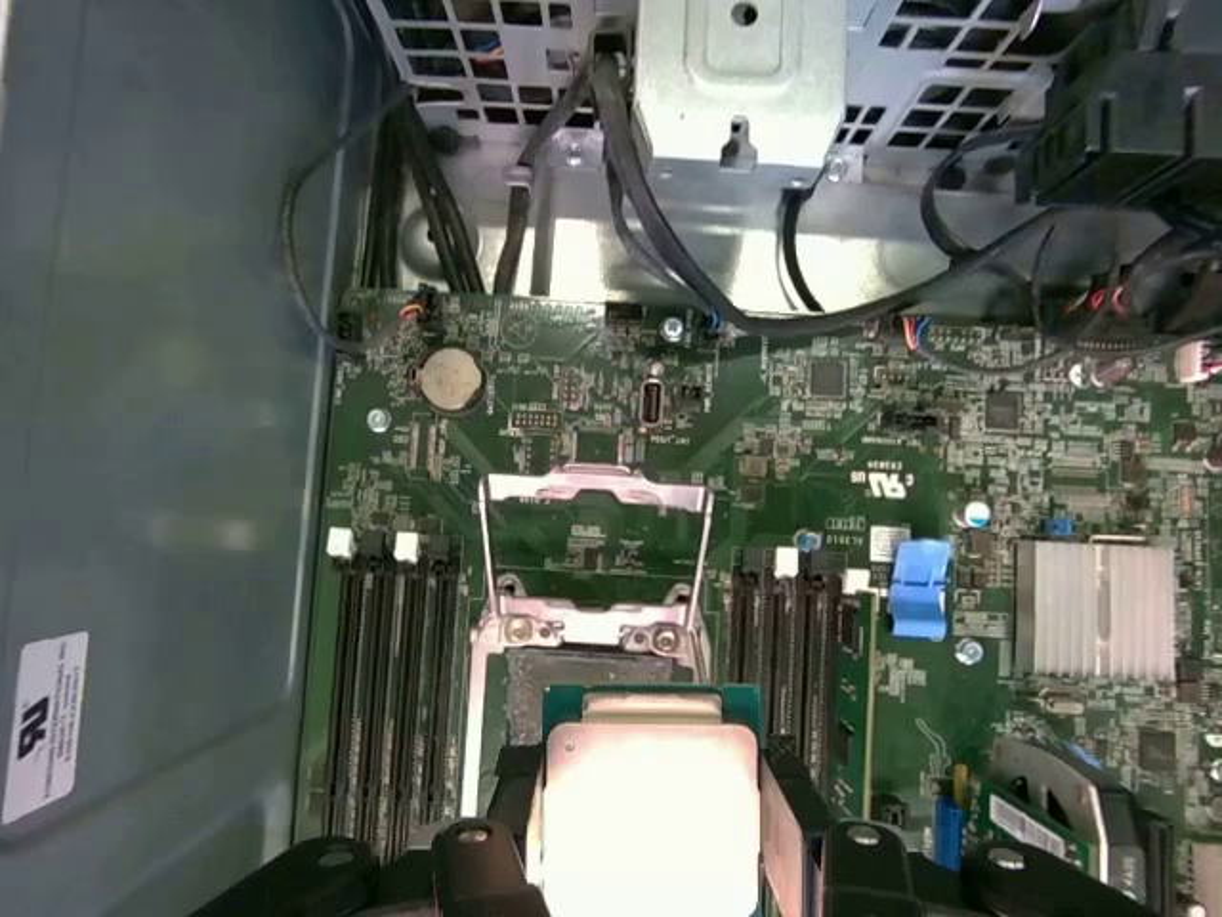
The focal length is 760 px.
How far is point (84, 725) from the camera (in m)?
0.143
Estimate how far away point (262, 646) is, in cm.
21.5
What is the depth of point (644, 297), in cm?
26.6
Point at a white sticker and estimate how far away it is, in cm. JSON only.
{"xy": [42, 723], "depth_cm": 13.2}
